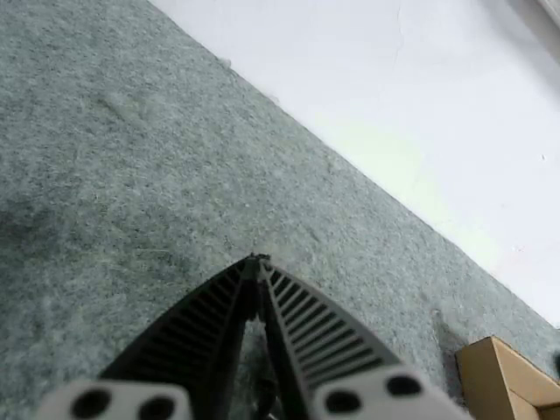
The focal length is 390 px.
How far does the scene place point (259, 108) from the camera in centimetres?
39.6

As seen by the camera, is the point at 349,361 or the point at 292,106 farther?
the point at 292,106

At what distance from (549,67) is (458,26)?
110 millimetres

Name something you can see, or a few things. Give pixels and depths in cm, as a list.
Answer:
- bare grey mat [132, 175]: 24.6 cm

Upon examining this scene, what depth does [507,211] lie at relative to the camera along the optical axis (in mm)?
529

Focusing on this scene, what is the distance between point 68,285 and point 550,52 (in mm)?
476

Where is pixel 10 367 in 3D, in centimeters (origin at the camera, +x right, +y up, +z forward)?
(-10.5, -6.1, 15.4)

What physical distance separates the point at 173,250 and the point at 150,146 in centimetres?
8.1

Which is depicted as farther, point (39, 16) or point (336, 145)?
point (336, 145)

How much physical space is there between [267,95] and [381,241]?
0.636ft

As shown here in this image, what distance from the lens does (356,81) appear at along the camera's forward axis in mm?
440

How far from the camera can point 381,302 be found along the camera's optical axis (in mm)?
337

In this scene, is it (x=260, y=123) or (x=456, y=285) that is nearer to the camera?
(x=260, y=123)

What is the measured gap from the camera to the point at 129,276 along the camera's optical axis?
0.676 ft

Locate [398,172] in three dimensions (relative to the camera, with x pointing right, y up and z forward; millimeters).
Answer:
(153, 50, 508)

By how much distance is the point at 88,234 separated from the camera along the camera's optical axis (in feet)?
0.676

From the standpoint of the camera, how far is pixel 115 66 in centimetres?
29.7

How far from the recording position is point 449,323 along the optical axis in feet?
1.281
